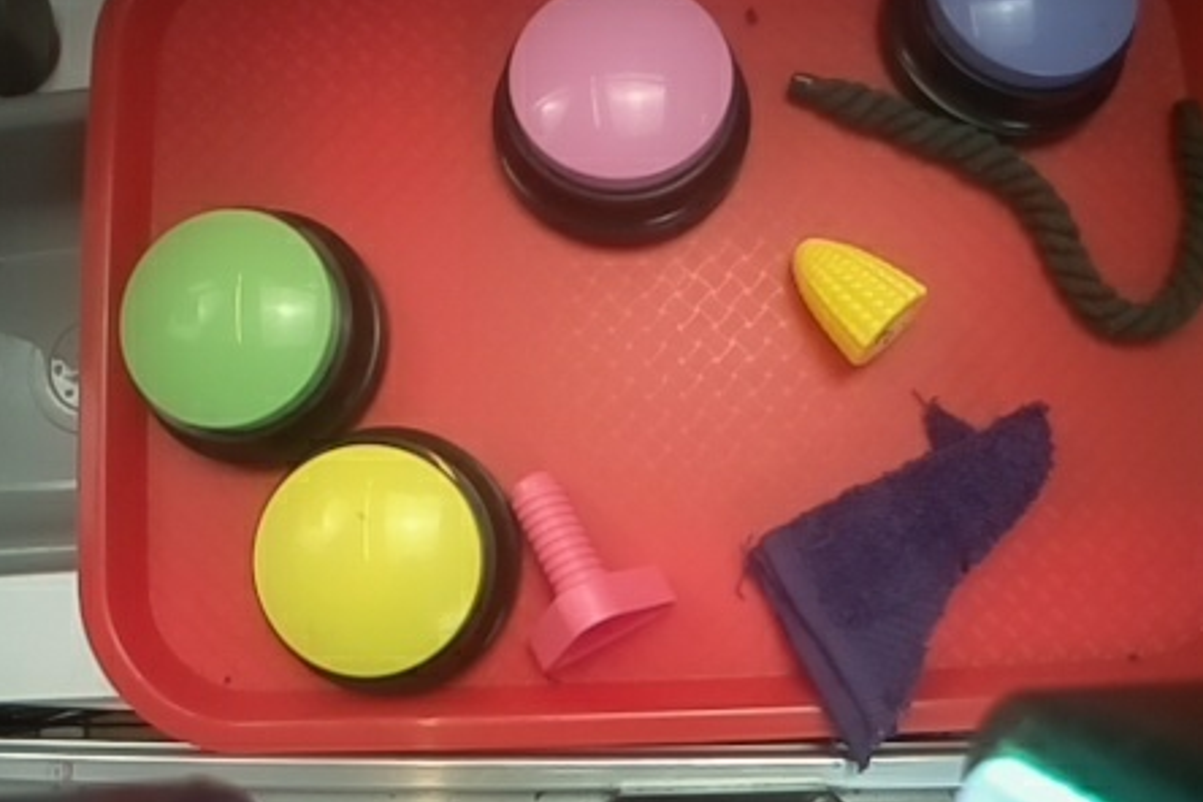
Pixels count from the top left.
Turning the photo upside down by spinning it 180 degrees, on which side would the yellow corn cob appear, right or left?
left
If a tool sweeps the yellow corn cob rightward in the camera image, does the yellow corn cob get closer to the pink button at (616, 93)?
no
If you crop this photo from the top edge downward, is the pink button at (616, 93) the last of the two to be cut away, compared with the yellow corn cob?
no
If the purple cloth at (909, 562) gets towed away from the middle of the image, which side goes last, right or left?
left
